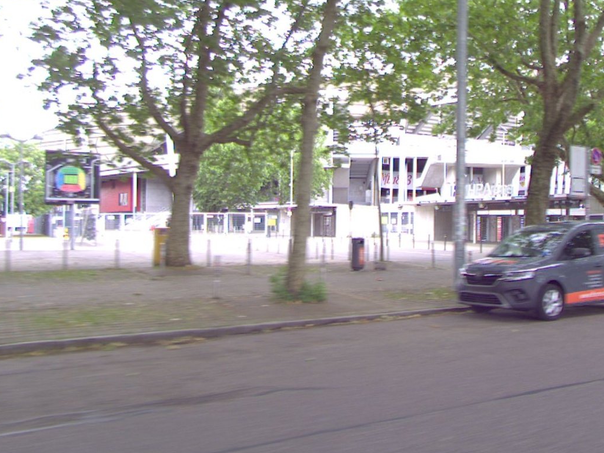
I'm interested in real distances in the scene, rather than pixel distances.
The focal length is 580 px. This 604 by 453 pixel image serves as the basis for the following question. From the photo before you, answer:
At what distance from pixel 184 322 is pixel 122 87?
14.2 meters

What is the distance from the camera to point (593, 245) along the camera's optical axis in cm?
1109

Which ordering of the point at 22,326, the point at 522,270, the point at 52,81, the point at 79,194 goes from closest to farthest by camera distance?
the point at 22,326, the point at 522,270, the point at 52,81, the point at 79,194

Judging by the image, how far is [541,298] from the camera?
1006 centimetres

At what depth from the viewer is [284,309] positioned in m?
10.7

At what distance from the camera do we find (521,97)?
1125 inches

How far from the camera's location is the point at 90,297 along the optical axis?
38.4ft

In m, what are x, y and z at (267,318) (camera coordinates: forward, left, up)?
(9.90, 0.58, -1.50)

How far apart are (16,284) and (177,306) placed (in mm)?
5180

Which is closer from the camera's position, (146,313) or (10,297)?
(146,313)

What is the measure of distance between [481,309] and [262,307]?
4346 mm

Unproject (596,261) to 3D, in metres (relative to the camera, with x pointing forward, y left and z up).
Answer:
(10.81, -5.63, -0.65)

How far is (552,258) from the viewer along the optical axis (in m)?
10.4

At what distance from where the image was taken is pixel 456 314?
10.7 m

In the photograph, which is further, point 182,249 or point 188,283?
point 182,249

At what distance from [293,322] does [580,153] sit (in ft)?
30.6

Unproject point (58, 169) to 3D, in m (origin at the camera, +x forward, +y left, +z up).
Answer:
(32.11, 13.22, 2.99)

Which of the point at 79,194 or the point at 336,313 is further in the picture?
the point at 79,194

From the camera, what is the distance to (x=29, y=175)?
221 ft

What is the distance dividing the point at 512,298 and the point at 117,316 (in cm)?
678

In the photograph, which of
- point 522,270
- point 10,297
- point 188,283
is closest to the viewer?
point 522,270

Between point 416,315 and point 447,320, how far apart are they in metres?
0.88

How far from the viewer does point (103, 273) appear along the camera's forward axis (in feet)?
52.7
